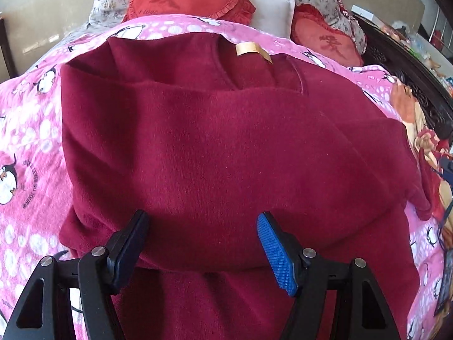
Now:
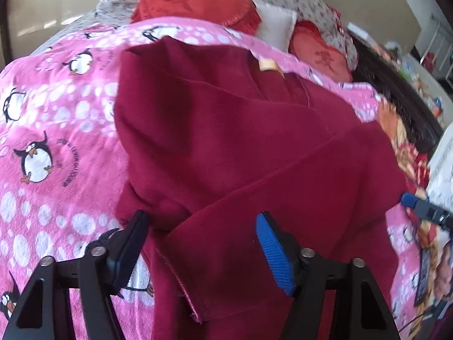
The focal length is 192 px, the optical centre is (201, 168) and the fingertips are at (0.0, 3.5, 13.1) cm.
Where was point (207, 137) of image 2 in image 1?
[155, 148]
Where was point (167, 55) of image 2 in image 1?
[113, 58]
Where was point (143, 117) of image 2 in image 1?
[84, 134]
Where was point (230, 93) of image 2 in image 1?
[186, 89]
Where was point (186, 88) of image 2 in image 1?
[129, 93]
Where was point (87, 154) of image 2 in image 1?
[45, 175]
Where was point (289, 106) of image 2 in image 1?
[266, 91]
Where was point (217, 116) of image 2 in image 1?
[168, 120]
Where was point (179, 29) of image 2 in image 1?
[144, 27]
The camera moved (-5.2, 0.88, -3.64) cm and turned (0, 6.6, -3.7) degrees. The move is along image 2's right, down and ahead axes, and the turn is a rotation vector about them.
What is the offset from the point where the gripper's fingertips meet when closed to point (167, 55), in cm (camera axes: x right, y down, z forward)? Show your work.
Same point in image 1: (113, 58)
Lens distortion: too large to triangulate
Estimated depth ~ 15.8 cm
Right of the camera ~ -3.2 cm
Down from the camera ~ -10.7 cm
From the fingertips = (right, down, depth) - fingertips = (-3.2, -10.7, 15.8) - (0.0, 3.5, 13.1) = (-3.2, -14.2, 2.7) cm
Between the fingers? no
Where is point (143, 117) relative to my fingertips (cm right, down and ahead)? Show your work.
Same point in image 1: (84, 134)
Lens distortion: too large to triangulate
Estimated depth ~ 14.6 cm
Right of the camera ~ -4.7 cm
Down from the camera ~ -4.1 cm
From the fingertips = (right, down, depth) - fingertips = (-4.7, -4.1, 14.6) - (0.0, 3.5, 13.1) = (-4.7, -7.6, 1.5) cm
Between the fingers? no
